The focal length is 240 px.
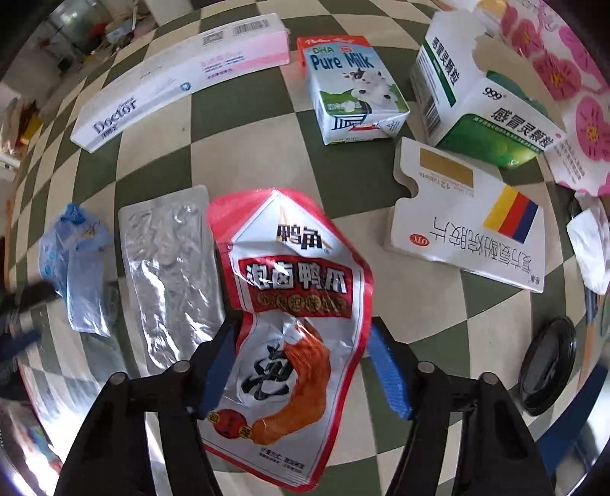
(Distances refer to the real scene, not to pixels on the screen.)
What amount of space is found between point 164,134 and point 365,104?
5.72 inches

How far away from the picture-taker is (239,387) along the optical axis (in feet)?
0.36

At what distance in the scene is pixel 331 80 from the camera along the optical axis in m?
0.11

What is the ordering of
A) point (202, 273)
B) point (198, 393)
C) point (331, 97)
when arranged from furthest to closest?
point (202, 273) → point (331, 97) → point (198, 393)

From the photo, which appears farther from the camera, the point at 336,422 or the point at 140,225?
the point at 140,225

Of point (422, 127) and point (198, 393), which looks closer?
point (198, 393)

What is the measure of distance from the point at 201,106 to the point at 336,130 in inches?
4.26

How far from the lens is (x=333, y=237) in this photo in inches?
4.30

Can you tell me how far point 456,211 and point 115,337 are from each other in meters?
0.25

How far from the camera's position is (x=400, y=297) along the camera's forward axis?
12.4 centimetres

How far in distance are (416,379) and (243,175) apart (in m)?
0.14

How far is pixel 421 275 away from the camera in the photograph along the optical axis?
0.408 ft

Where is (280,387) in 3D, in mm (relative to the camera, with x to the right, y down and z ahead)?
(-12, 67, 111)

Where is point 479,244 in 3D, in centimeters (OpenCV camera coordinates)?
(11.0, -0.9, 11.7)

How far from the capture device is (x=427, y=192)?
121mm

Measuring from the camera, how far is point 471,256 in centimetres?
11.6

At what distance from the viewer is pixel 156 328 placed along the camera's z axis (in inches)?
4.90

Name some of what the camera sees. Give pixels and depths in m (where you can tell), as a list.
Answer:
- green-and-cream checked cloth (244, 130): 0.136 m
- white tablet box (469, 225): 0.118 m
- green-and-white medicine box (480, 99)
- long toothpaste box (179, 76): 0.121 m
- milk carton (354, 91): 0.105 m
- crumpled silver foil pouch (171, 274): 0.127 m
